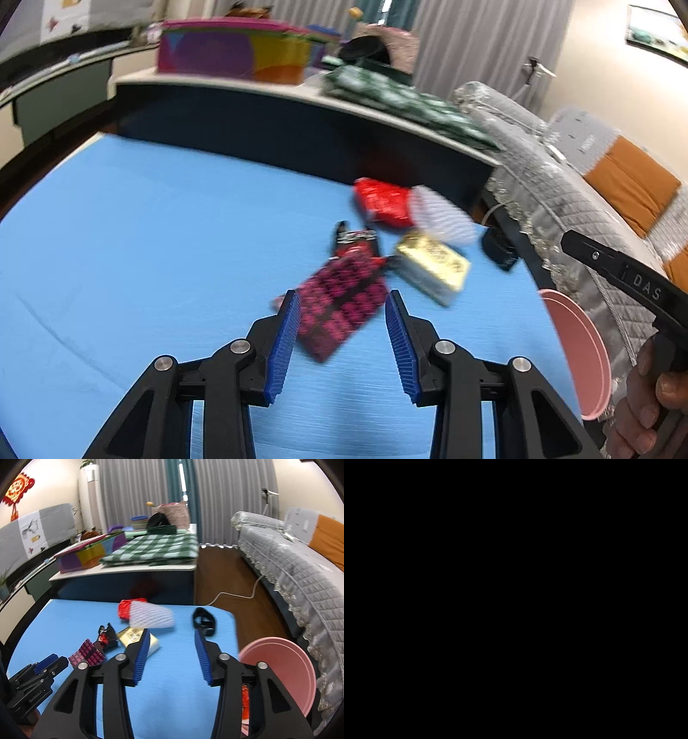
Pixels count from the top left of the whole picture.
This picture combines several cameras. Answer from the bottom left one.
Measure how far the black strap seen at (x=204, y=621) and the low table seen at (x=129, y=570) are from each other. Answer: Approximately 20.2 centimetres.
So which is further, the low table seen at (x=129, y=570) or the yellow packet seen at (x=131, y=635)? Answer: The low table is the farther one.
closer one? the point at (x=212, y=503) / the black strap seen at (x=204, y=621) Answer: That would be the black strap seen at (x=204, y=621).
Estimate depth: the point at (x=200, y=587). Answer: The depth is 94.2 centimetres.
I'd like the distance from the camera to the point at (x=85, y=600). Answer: Roughly 39.1 centimetres from the viewpoint.
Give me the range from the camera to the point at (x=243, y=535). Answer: It's 113.8 centimetres away.
